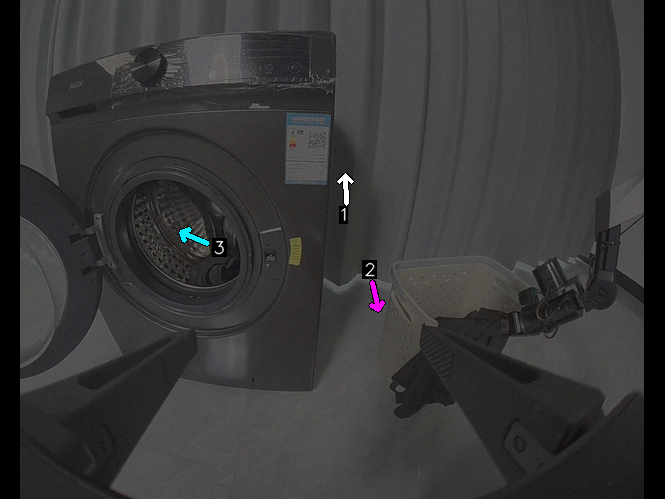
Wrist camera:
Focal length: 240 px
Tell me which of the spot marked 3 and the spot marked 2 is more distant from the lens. The spot marked 2
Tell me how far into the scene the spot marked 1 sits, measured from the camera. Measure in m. 0.900 m
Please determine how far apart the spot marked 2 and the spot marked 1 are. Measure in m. 0.578 m
